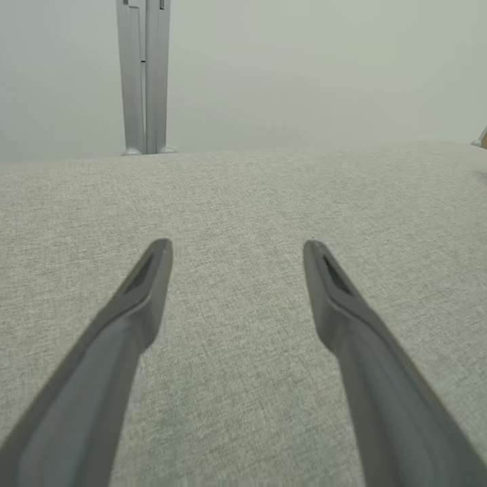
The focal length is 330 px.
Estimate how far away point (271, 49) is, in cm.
59.6
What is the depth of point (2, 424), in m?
0.117
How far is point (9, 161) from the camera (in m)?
0.542
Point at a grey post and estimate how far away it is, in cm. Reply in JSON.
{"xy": [143, 75], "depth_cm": 54.8}
